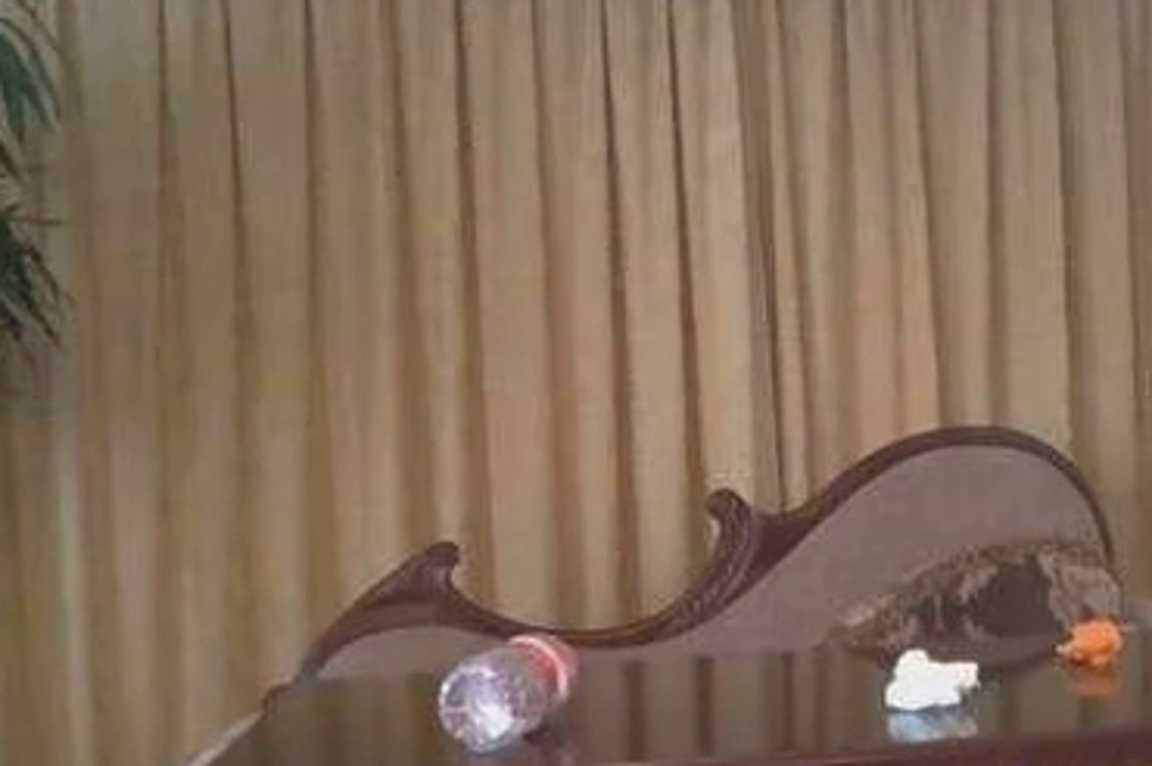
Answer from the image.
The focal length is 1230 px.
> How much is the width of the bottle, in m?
Around 0.066 m
